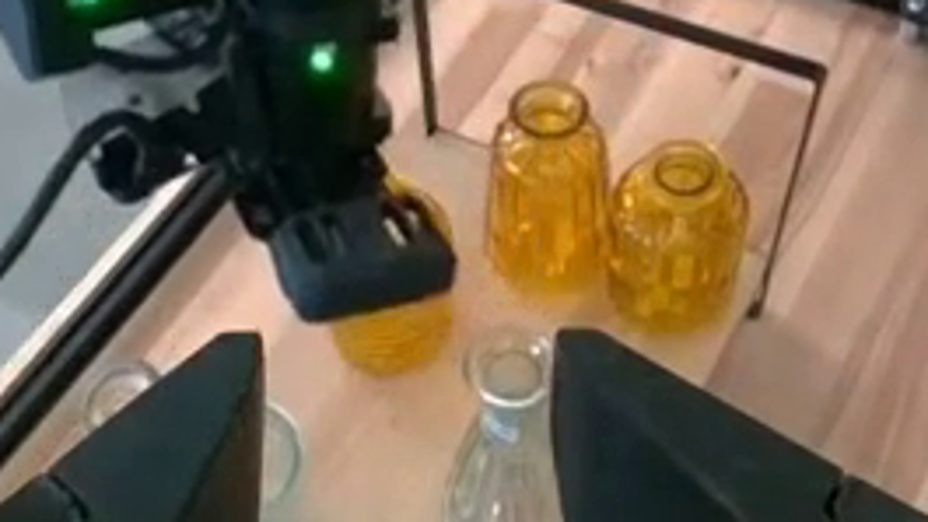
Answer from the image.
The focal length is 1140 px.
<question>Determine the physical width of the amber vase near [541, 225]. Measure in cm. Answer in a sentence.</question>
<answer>The real width of the amber vase near [541, 225] is roughly 5.2 centimetres.</answer>
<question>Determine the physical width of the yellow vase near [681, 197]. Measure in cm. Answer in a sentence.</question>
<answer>The real width of the yellow vase near [681, 197] is roughly 5.7 centimetres.</answer>
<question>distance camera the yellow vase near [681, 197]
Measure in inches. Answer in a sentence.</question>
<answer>The camera is separated from the yellow vase near [681, 197] by 19.5 inches.</answer>
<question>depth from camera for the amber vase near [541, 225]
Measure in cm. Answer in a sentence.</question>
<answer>From the lens, the amber vase near [541, 225] is about 54.3 centimetres away.</answer>
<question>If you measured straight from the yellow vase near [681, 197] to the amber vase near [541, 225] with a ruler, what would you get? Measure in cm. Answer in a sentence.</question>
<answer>The estimated distance from the amber vase near [541, 225] to the yellow vase near [681, 197] is 7.2 centimetres.</answer>
